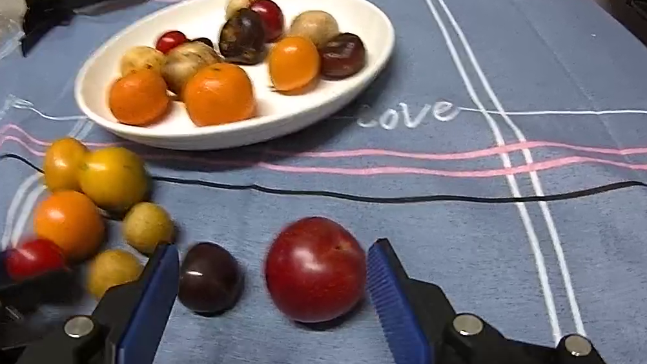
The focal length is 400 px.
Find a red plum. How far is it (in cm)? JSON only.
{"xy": [317, 278], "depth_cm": 13.7}
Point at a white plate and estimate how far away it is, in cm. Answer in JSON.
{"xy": [230, 136], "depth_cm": 21.5}
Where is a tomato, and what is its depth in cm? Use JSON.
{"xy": [34, 256], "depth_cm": 15.9}
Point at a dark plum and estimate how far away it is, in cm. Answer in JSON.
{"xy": [210, 277], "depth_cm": 15.8}
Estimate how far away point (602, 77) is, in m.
0.23
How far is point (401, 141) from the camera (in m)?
0.23
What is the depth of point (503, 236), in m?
0.16
